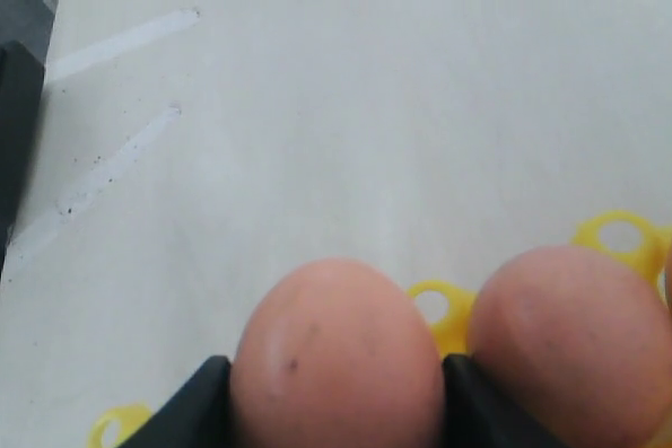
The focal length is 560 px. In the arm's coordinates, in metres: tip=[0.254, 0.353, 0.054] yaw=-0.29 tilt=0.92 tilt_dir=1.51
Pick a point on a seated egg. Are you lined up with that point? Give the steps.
Seated egg: at (577, 351)
Going straight down, the gripper lands at: (336, 395)
Gap right in the picture ≈ 0.049 m
Gap up in the picture ≈ 0.004 m
Picture right, in the arm's axes = (cos(yaw), sin(yaw)) = (cos(-0.29), sin(-0.29)) = (0.958, -0.286)
Picture up, in the arm's axes = (-sin(yaw), cos(yaw)) = (0.286, 0.958)
Move = gap right × picture right + gap up × picture up = 0.049 × (0.958, -0.286) + 0.004 × (0.286, 0.958) = (0.048, -0.010) m
New position = tip + move = (0.254, 0.353) + (0.048, -0.010) = (0.302, 0.343) m
Distance to move = √(0.048² + (-0.010)²) = 0.049 m
Lined up (within 0.02 m)? 0.049 ≥ 0.02, so no
